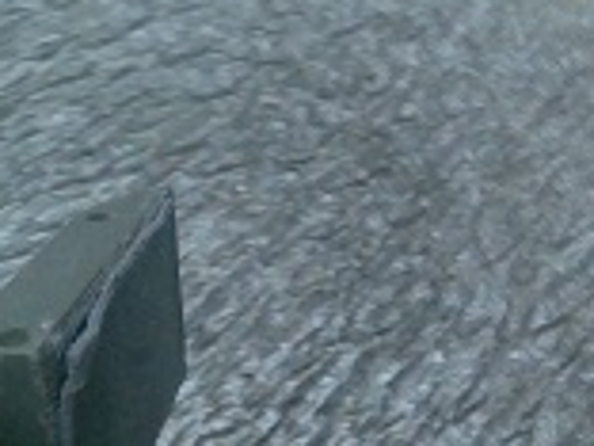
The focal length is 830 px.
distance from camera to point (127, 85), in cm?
17.4 centimetres
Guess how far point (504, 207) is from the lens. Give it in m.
0.166 metres
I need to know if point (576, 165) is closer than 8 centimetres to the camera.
No
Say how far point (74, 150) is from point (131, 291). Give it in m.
0.088 metres
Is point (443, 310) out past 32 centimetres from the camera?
No
